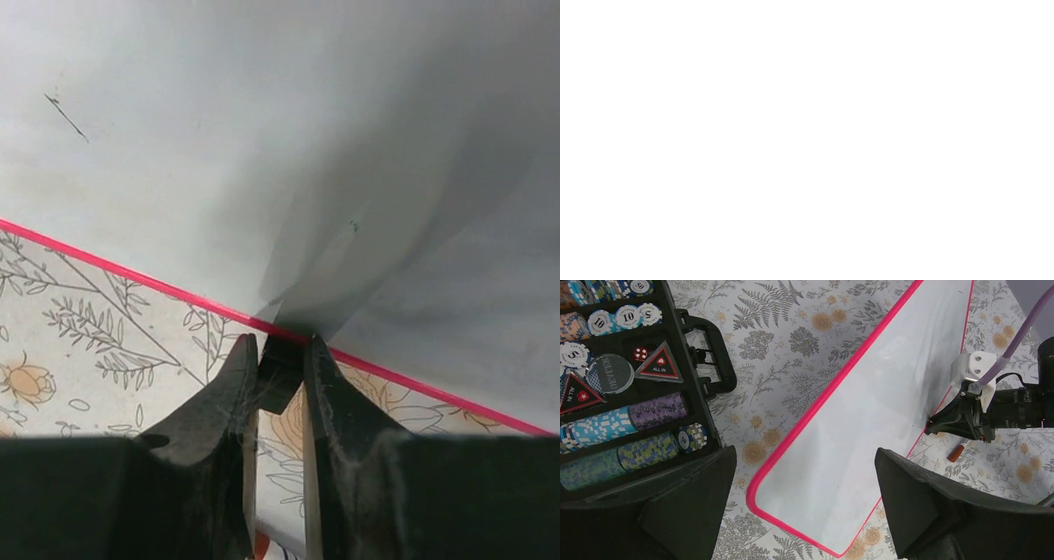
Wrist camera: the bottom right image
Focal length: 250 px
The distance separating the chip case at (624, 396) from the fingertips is 33.8 cm.
